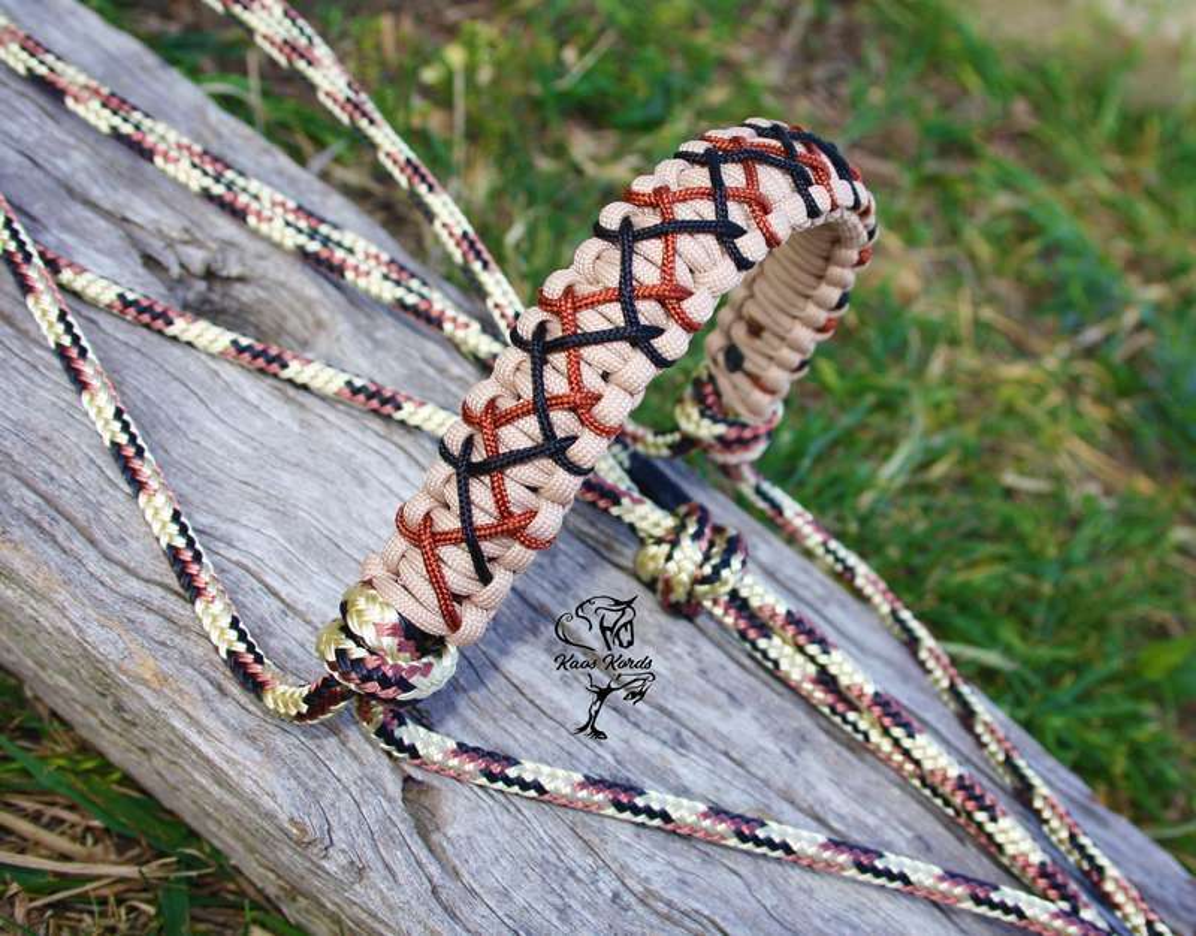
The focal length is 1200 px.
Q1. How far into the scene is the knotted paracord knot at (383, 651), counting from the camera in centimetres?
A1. 21.7

